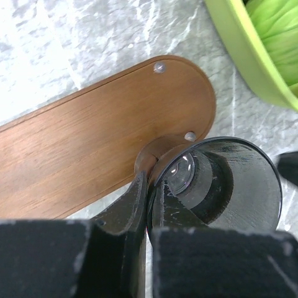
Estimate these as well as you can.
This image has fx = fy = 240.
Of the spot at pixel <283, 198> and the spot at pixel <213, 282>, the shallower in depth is the spot at pixel <213, 282>.
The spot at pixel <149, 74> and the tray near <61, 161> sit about 12.1 centimetres from each other.
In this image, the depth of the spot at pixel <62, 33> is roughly 25.4 centimetres.
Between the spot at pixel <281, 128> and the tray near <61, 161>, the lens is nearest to the tray near <61, 161>.
